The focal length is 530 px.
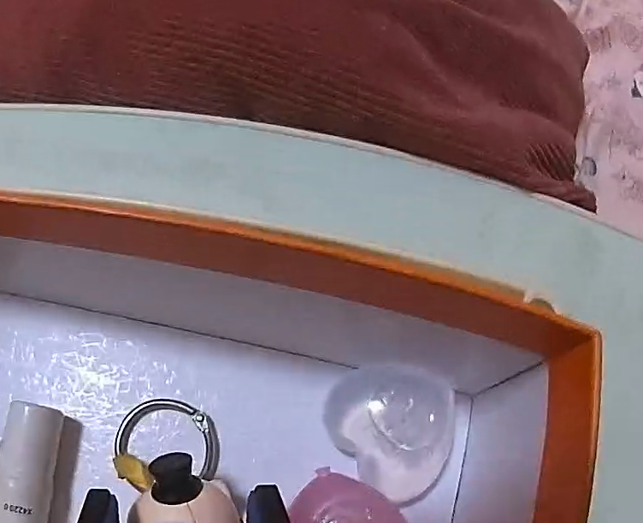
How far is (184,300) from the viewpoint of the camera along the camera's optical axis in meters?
0.13

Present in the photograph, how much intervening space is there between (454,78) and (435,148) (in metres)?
0.04

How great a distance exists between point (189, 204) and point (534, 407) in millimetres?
121

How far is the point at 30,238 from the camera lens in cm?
11.1

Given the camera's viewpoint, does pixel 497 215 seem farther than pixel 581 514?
Yes

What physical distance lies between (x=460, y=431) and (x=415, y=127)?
10.2 centimetres

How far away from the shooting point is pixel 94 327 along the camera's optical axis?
0.15m

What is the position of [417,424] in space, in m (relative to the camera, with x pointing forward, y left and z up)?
(0.152, -0.030, -0.047)

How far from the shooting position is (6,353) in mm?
142

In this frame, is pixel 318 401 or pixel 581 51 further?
pixel 581 51

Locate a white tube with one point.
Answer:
(24, 482)

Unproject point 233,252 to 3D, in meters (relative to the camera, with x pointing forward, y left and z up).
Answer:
(0.104, 0.017, 0.002)

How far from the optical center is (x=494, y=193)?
0.623 feet

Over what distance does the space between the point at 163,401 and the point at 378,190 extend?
3.94 inches

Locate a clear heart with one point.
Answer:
(396,422)

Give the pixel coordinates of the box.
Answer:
(571, 352)

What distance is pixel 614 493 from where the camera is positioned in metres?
0.15

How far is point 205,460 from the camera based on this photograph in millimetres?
139

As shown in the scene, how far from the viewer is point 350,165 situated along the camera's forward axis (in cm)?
18.4

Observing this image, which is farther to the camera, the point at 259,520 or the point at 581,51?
the point at 581,51
